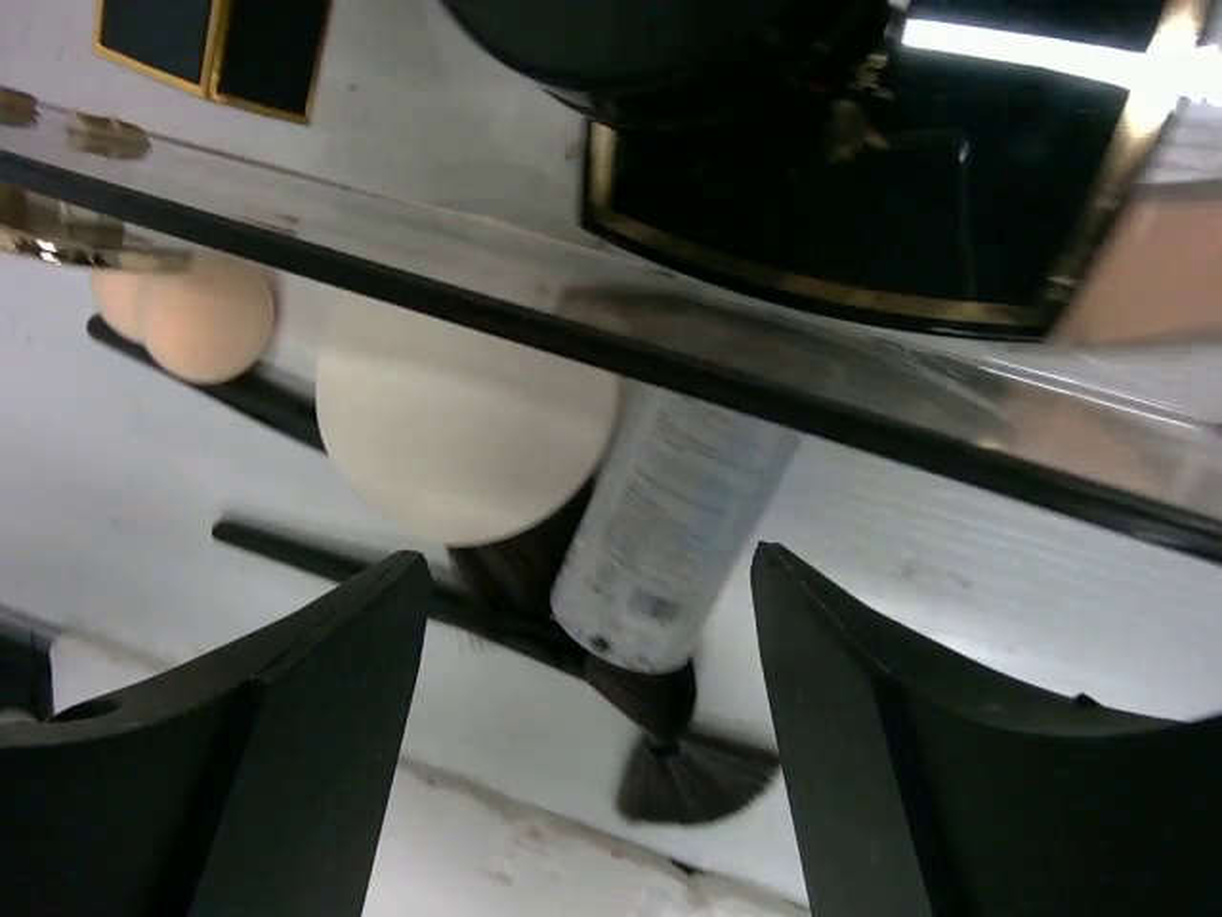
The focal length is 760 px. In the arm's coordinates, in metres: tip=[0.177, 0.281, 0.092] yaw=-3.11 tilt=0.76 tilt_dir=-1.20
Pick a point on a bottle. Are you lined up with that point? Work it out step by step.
Bottle: at (673, 512)
Spot straight below the gripper: (643, 515)
Error right in the picture: about 0.007 m
Error up in the picture: about 0.002 m
Picture right, in the arm's axes = (cos(yaw), sin(yaw)) = (cos(-3.11), sin(-3.11)) = (-1.000, -0.032)
Picture up, in the arm's axes = (-sin(yaw), cos(yaw)) = (0.032, -1.000)
Move = error right * picture right + error up * picture up = 0.007 * (-1.000, -0.032) + 0.002 * (0.032, -1.000) = (-0.007, -0.002) m
Target = tip + move = (0.177, 0.281) + (-0.007, -0.002) = (0.170, 0.279) m
Distance to move = sqrt((-0.007)^2 + (-0.002)^2) = 0.007 m
Lined up (within 0.02 m)? 0.007 < 0.02, so yes
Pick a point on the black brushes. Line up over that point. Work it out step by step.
Black brushes: at (678, 774)
Spot straight below the gripper: (643, 515)
Error right in the picture: about 0.001 m
Error up in the picture: about -0.089 m
Picture right, in the arm's axes = (cos(yaw), sin(yaw)) = (cos(-3.11), sin(-3.11)) = (-1.000, -0.032)
Picture up, in the arm's axes = (-sin(yaw), cos(yaw)) = (0.032, -1.000)
Move = error right * picture right + error up * picture up = 0.001 * (-1.000, -0.032) + (-0.089) * (0.032, -1.000) = (-0.004, 0.089) m
Target = tip + move = (0.177, 0.281) + (-0.004, 0.089) = (0.173, 0.370) m
Distance to move = sqrt((-0.004)^2 + 0.089^2) = 0.089 m
Lined up before moving (within 0.02 m)? 0.089 >= 0.02, so no
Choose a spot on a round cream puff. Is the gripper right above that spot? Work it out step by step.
Round cream puff: at (449, 430)
Spot straight below the gripper: (643, 515)
Error right in the picture: about -0.057 m
Error up in the picture: about 0.019 m
Picture right, in the arm's axes = (cos(yaw), sin(yaw)) = (cos(-3.11), sin(-3.11)) = (-1.000, -0.032)
Picture up, in the arm's axes = (-sin(yaw), cos(yaw)) = (0.032, -1.000)
Move = error right * picture right + error up * picture up = -0.057 * (-1.000, -0.032) + 0.019 * (0.032, -1.000) = (0.058, -0.017) m
Target = tip + move = (0.177, 0.281) + (0.058, -0.017) = (0.235, 0.264) m
Distance to move = sqrt(0.058^2 + (-0.017)^2) = 0.060 m
Lined up (within 0.02 m)? 0.060 >= 0.02, so no
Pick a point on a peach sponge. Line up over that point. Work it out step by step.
Peach sponge: at (191, 316)
Spot straight below the gripper: (643, 515)
Error right in the picture: about -0.130 m
Error up in the picture: about 0.052 m
Picture right, in the arm's axes = (cos(yaw), sin(yaw)) = (cos(-3.11), sin(-3.11)) = (-1.000, -0.032)
Picture up, in the arm's axes = (-sin(yaw), cos(yaw)) = (0.032, -1.000)
Move = error right * picture right + error up * picture up = -0.130 * (-1.000, -0.032) + 0.052 * (0.032, -1.000) = (0.132, -0.048) m
Target = tip + move = (0.177, 0.281) + (0.132, -0.048) = (0.309, 0.233) m
Distance to move = sqrt(0.132^2 + (-0.048)^2) = 0.140 m
Lined up before moving (within 0.02 m)? 0.140 >= 0.02, so no
